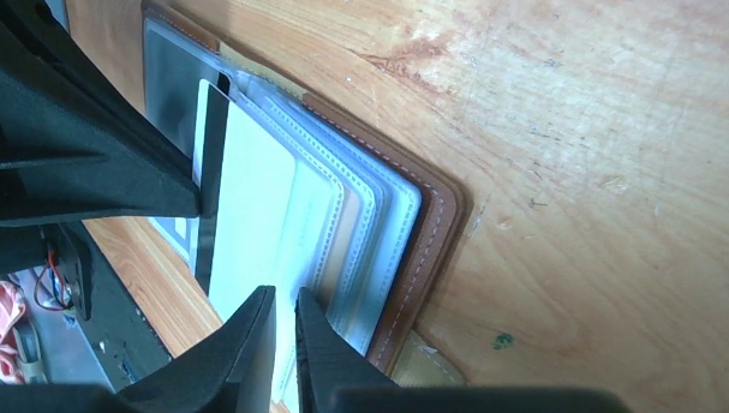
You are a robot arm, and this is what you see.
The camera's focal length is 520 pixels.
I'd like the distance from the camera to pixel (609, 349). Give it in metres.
0.101 m.
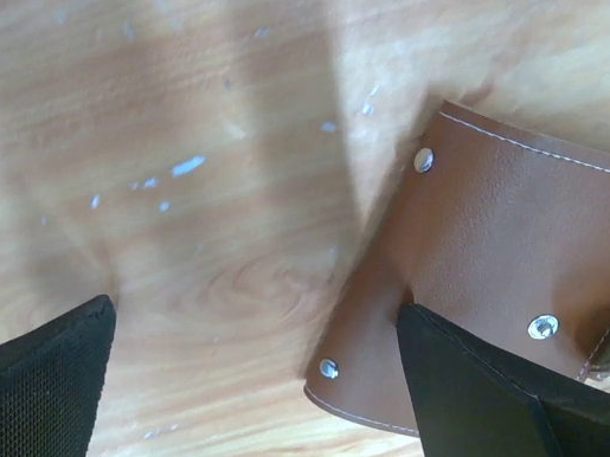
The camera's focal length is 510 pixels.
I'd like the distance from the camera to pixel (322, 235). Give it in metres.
0.152 m.
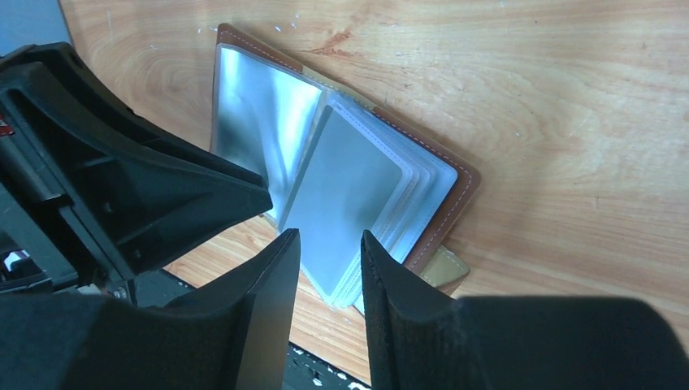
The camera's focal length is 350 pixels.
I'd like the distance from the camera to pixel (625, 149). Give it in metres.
0.121 m.
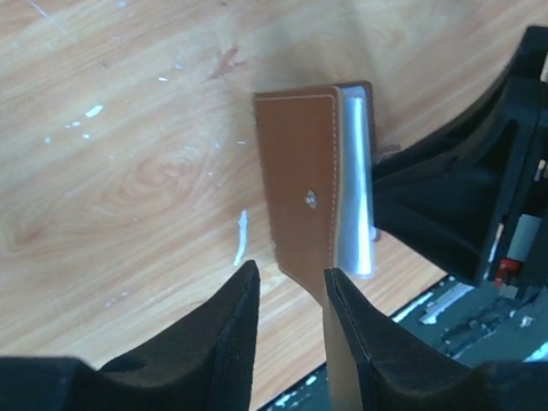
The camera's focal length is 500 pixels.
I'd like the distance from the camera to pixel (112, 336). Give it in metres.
0.279 m.
